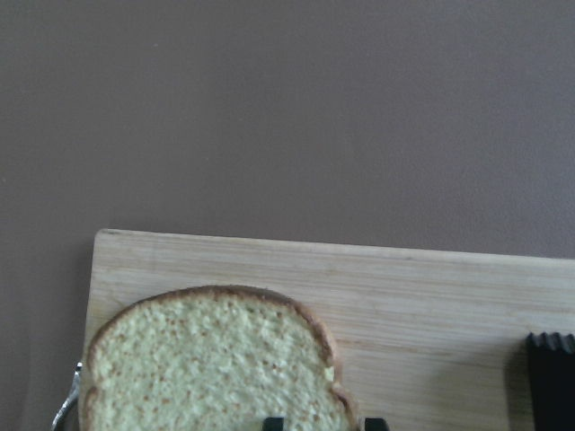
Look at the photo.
The point at (47, 351) has a depth from the camera of 22 centimeters.
Of the point at (230, 105) and the point at (317, 343), the one sitting further away is the point at (230, 105).
From the look of it, the point at (559, 139) is 18 centimeters from the camera.
The point at (559, 139) lies at a distance from the point at (317, 343) of about 13 centimeters.
The camera sees the point at (311, 236) at a depth of 19 centimeters.
